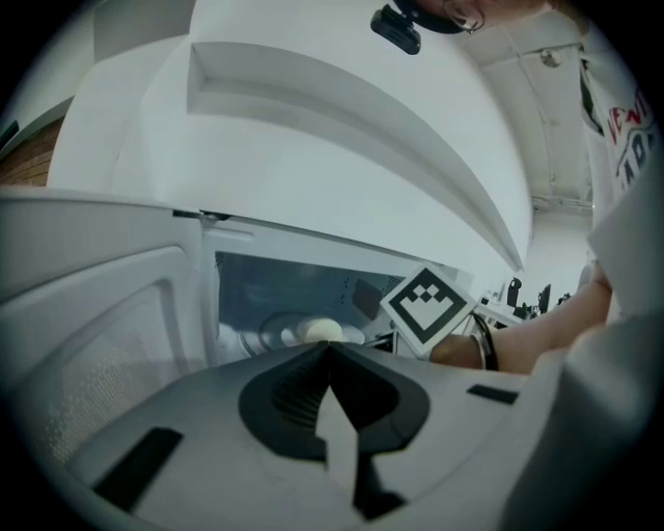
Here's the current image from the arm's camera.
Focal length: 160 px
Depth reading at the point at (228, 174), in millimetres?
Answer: About 350 mm.
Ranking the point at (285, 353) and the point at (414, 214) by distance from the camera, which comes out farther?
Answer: The point at (414, 214).
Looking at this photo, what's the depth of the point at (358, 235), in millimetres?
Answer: About 541 mm.
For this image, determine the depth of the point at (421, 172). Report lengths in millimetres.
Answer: About 584 mm.
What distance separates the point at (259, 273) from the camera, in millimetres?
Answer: About 376 mm.
